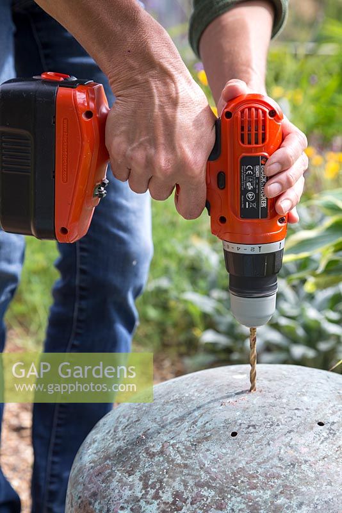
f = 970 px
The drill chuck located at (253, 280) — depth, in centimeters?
About 85.0 centimeters from the camera.
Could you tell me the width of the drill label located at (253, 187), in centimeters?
Best guess: 2.0 centimeters.
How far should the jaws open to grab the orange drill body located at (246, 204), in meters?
Looks like 0.057 meters.
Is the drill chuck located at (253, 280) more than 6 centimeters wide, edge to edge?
no
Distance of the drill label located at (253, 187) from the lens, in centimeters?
I'd estimate 83.2 centimeters.
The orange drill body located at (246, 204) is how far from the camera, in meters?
I'd say 0.837 meters.
